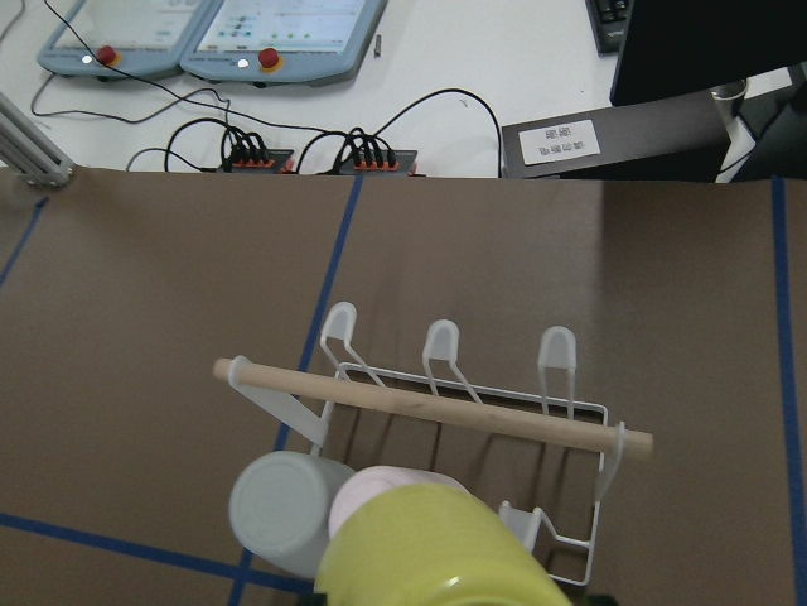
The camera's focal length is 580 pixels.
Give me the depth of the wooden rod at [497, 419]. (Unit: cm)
30.3 cm.
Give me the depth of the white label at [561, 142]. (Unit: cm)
64.3 cm.
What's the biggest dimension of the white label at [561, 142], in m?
0.080 m.
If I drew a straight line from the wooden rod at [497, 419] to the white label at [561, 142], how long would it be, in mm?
433 mm.
